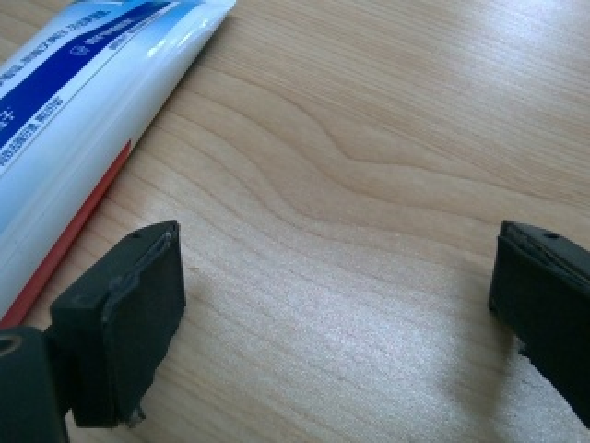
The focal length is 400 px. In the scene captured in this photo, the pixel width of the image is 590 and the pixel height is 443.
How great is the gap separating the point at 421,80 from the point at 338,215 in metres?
0.063

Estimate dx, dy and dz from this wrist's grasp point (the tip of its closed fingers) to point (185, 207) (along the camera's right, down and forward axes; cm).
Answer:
(-4.3, -1.1, 0.7)

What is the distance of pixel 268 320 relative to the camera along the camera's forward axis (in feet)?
0.338

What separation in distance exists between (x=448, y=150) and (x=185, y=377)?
0.332 ft

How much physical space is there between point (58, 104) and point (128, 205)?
32mm

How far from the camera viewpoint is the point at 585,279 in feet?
0.204

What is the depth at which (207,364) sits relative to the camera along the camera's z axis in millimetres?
98

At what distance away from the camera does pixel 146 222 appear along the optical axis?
0.384 ft

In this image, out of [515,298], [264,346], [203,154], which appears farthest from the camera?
[203,154]

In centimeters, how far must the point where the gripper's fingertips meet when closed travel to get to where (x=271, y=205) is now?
2.2

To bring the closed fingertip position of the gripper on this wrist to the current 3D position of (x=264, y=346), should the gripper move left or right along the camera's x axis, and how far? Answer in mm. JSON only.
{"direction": "left", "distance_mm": 18}

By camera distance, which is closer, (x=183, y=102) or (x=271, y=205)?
(x=271, y=205)

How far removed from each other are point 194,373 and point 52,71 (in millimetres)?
89

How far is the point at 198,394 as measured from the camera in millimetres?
95

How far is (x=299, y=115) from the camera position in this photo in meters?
0.135

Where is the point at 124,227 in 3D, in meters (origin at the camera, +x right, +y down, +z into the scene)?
(-0.049, 0.002, 0.117)

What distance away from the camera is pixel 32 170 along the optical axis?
0.310 ft

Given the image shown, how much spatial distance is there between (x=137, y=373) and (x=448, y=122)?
11.7 centimetres

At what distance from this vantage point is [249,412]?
93 mm

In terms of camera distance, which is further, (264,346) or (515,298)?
(264,346)

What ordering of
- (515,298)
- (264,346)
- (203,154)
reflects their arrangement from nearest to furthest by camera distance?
(515,298)
(264,346)
(203,154)

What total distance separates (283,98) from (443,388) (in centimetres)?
10.1

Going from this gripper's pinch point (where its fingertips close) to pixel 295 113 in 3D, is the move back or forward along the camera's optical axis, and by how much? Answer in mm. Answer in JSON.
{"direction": "forward", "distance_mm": 23}

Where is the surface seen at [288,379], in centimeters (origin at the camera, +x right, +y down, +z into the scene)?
(-0.1, 3.8, 9.6)

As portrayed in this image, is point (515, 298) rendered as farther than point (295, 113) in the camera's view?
No

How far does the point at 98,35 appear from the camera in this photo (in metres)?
0.123

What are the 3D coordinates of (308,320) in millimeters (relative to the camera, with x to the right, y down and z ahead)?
(4, 25, 103)
